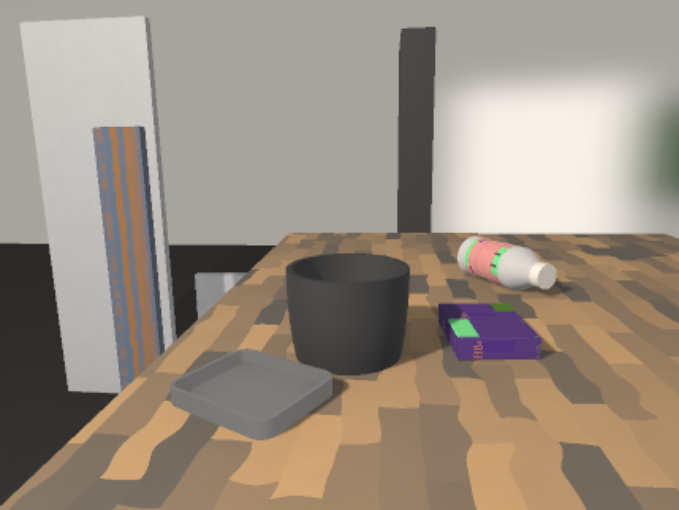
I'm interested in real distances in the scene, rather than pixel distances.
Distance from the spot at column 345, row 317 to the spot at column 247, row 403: 98 millimeters
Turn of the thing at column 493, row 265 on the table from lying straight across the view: 64 deg
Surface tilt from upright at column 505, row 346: 3 deg
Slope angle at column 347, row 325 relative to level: 86 deg
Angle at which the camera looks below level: 13 deg
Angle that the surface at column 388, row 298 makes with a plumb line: 1 deg
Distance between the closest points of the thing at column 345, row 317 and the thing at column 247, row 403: 16 millimeters
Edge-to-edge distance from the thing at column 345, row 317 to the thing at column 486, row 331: 43 millimeters
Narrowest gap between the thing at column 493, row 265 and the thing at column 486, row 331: 89 millimeters
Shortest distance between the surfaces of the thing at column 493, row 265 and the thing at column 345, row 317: 208 millimeters
